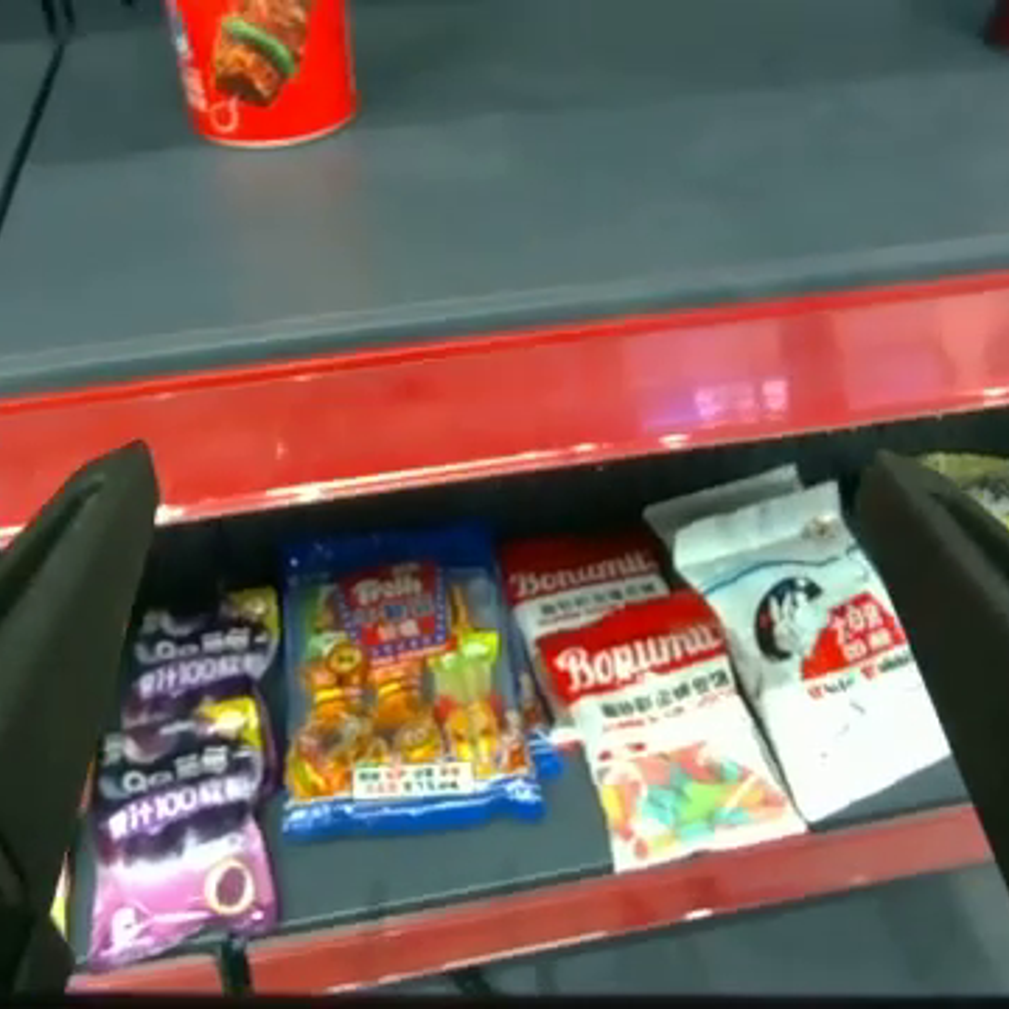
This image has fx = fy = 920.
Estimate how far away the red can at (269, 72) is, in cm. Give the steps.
Physical size ≈ 6.2 cm
Edge pixels: (180, 72), (351, 72)
Size in pixels = 351 − 180 = 171 px
Distance = focal length × physical size ÷ size in pixels = 920 × 6.2 ÷ 171 = 33.4 cm
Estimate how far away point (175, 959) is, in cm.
51.7
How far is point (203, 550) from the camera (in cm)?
68.7
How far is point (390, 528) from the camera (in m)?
0.700
